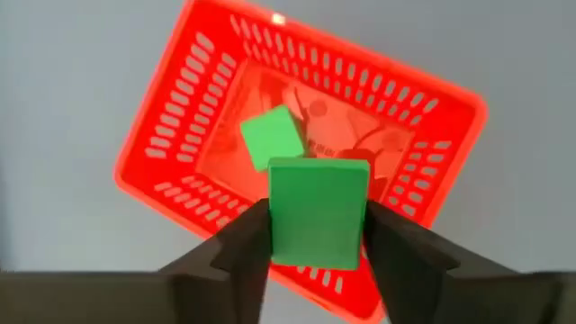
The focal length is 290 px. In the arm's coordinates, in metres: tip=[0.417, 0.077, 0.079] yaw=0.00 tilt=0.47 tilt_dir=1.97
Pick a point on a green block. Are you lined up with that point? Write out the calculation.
Green block: pixel (318, 212)
Spot straight below the gripper: (317, 215)
Gap right in the picture: about 0.003 m
Gap up in the picture: about 0.002 m
Picture right, in the arm's axes = (cos(yaw), sin(yaw)) = (cos(0.00), sin(0.00)) = (1.000, 0.000)
Picture up, in the arm's axes = (-sin(yaw), cos(yaw)) = (0.000, 1.000)
Move = gap right * picture right + gap up * picture up = 0.003 * (1.000, 0.000) + 0.002 * (0.000, 1.000) = (0.003, 0.002) m
Target = tip + move = (0.417, 0.077) + (0.003, 0.002) = (0.420, 0.079) m
Distance to move = sqrt(0.003^2 + 0.002^2) = 0.004 m
Lined up (within 0.02 m)? 0.004 < 0.02, so yes
